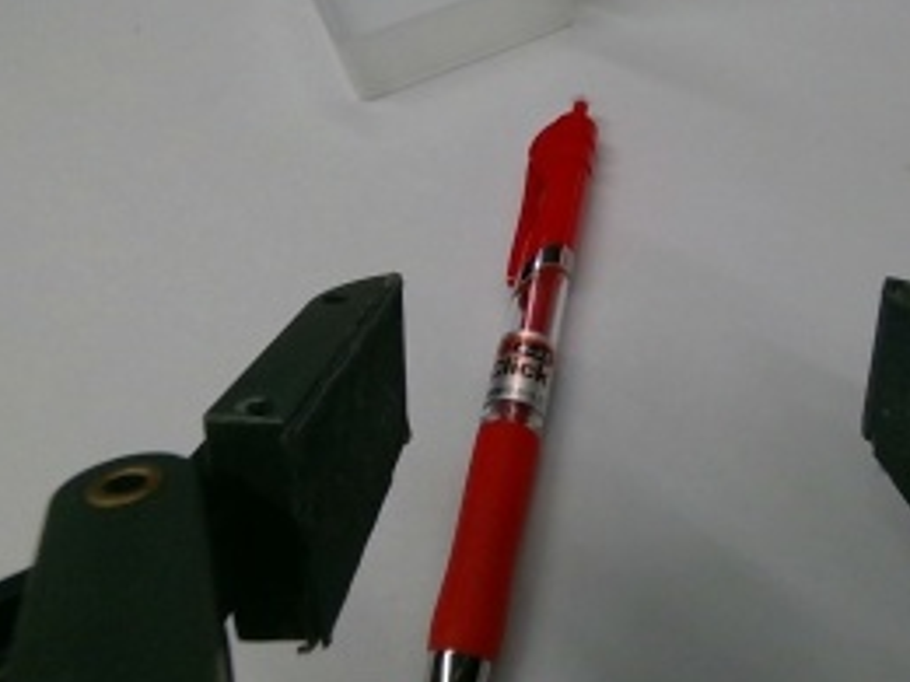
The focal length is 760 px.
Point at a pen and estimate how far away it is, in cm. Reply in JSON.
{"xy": [467, 627], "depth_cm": 11.9}
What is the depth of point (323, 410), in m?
0.07
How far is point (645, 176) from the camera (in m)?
0.19
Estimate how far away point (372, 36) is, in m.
0.21
